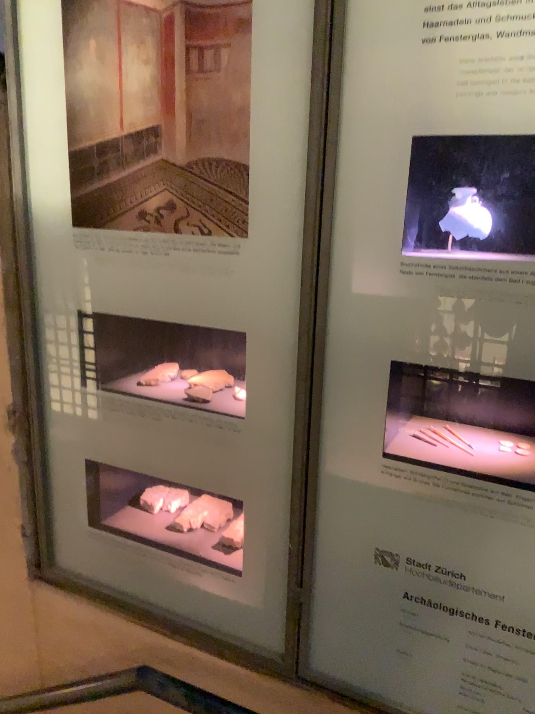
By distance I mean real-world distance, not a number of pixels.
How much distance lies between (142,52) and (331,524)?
81 centimetres

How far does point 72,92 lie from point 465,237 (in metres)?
0.70

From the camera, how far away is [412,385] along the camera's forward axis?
859mm

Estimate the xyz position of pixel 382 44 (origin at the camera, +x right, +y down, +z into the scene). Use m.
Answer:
(0.15, -0.40, 0.77)

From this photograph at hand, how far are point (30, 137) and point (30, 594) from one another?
97cm

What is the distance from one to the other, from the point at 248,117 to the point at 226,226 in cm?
16

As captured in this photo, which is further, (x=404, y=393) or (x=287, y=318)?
(x=287, y=318)

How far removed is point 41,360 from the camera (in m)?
1.19

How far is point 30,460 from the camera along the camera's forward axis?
4.07ft

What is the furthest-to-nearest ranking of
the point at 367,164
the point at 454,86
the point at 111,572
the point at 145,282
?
1. the point at 111,572
2. the point at 145,282
3. the point at 367,164
4. the point at 454,86

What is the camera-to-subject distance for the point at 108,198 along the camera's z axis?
1.03 metres

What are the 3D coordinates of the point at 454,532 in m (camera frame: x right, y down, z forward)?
(0.27, 0.27, 0.87)

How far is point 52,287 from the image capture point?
45.0 inches

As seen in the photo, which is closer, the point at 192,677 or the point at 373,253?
the point at 373,253

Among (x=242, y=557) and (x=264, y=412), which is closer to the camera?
(x=264, y=412)

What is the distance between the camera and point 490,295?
78 centimetres

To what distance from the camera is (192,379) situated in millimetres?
1217

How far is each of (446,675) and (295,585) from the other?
0.26 metres

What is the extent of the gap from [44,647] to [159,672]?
1.05ft

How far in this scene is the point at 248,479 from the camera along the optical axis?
40.2 inches

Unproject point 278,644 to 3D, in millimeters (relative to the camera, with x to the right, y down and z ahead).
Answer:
(22, 526, 1060)

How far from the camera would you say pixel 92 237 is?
1070 mm

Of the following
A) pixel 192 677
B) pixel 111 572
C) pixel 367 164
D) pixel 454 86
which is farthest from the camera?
pixel 111 572
